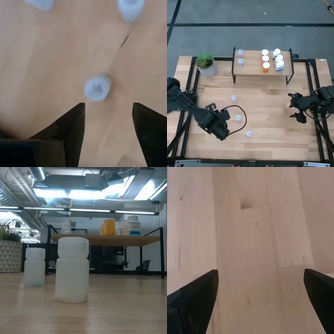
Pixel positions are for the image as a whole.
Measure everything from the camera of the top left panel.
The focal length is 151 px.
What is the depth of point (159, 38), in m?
0.229
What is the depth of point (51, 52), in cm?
26.8
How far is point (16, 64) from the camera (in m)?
0.288
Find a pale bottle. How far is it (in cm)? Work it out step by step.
Position in the image: (97, 87)
Edge pixels: (88, 82), (108, 92)
Size in pixels = √((108 − 88)² + (92 − 82)²) = 22 px
Real size ≈ 3.1 cm
Depth = focal length × real size / size in pixels = 151 × 3.1 / 22 = 21.3 cm
